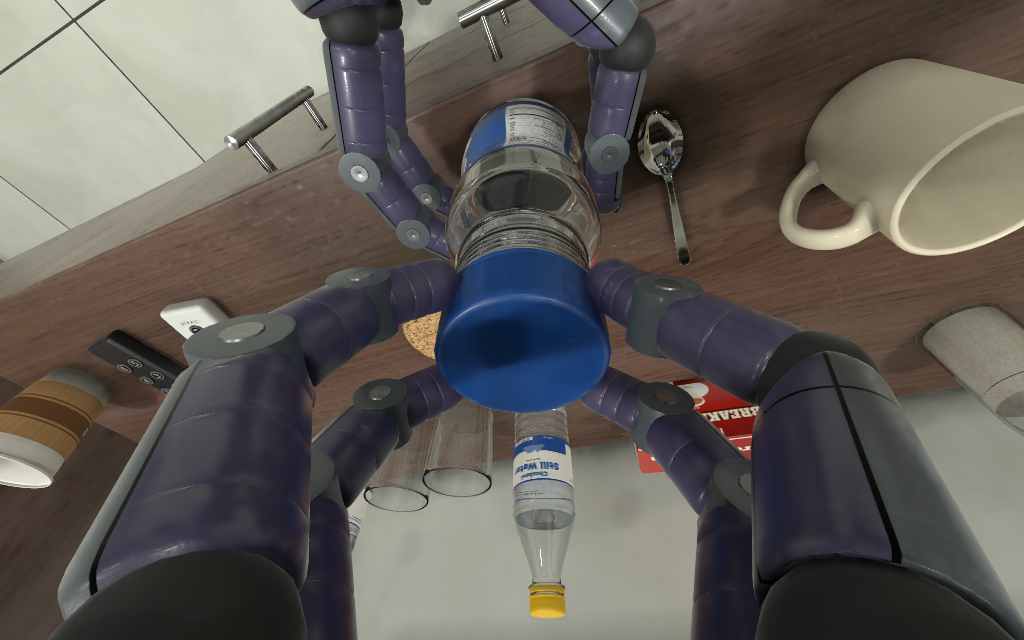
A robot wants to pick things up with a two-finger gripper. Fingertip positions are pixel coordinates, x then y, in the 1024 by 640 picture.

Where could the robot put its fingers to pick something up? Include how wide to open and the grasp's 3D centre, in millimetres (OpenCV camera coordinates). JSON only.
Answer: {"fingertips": [[648, 195], [687, 176]], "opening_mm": 29, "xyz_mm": [115, -99, 288]}

